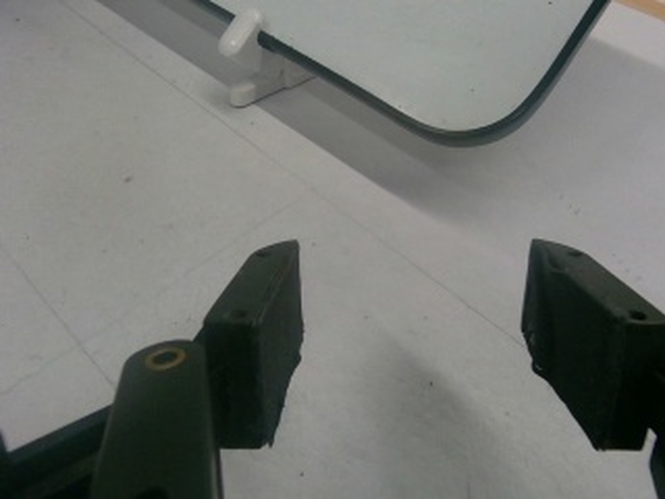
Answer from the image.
Q1. Quick sanity check: the point at (643, 186) more than 16 inches out from the camera?
A1. No.

Q2. Tell me if the point at (252, 456) is beyond 8 inches from the camera.
A2. No.

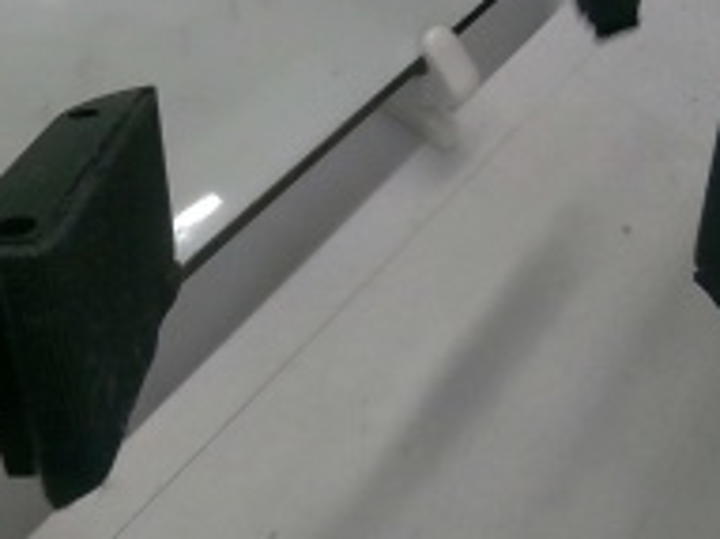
Q3. Quick sanity check: the point at (484, 122) more than 4.5 inches out from the camera?
A3. Yes.

Q4. Tell me if the point at (73, 54) is beyond 2.8 inches from the camera.
A4. Yes.

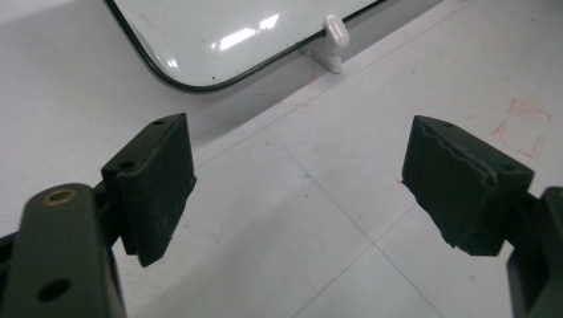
Q5. Quick sanity check: the point at (136, 244) more than 5 inches out from the camera?
A5. No.

Q6. Tell me if the point at (270, 251) is beyond 10 inches from the camera.
A6. No.

